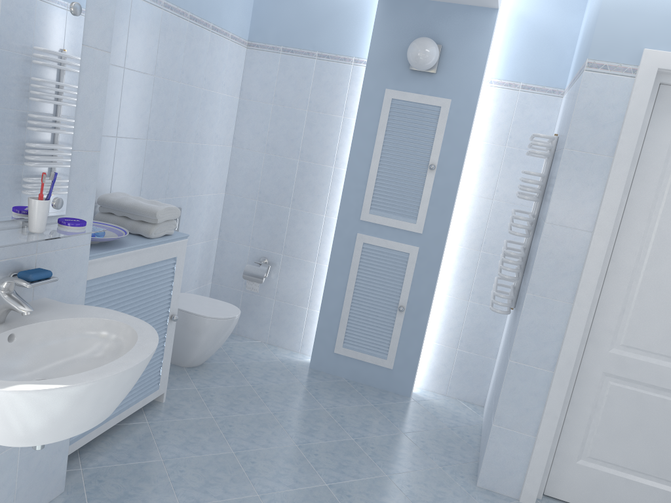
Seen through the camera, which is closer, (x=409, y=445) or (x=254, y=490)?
(x=254, y=490)

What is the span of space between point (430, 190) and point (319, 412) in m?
1.46

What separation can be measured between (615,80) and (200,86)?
227 cm

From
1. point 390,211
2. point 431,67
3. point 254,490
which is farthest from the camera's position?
point 390,211

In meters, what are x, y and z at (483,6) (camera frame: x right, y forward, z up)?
(0.84, 3.29, 1.39)

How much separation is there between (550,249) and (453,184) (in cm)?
98

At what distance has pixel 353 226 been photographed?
3692 millimetres

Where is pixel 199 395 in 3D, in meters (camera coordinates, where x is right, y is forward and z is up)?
(-0.76, 3.25, -0.80)

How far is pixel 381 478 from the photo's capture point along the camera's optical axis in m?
2.77

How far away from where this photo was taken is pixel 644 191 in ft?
8.46

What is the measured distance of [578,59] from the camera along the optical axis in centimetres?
297

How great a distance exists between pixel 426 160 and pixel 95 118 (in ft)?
6.76

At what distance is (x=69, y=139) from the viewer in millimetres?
1857

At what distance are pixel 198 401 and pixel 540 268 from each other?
1917mm

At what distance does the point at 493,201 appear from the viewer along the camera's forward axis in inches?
143

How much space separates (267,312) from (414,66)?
1.96 meters

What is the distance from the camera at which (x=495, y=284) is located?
3.12 metres

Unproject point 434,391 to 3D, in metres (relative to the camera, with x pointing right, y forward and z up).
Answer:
(0.66, 3.89, -0.94)

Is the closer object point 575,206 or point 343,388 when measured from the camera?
point 575,206

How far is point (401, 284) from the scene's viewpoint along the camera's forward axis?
365cm

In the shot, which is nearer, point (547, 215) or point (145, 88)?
point (547, 215)

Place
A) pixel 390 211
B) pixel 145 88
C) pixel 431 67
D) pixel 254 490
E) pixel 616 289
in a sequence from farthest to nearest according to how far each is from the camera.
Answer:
pixel 390 211
pixel 431 67
pixel 145 88
pixel 616 289
pixel 254 490

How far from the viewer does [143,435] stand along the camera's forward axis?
276cm
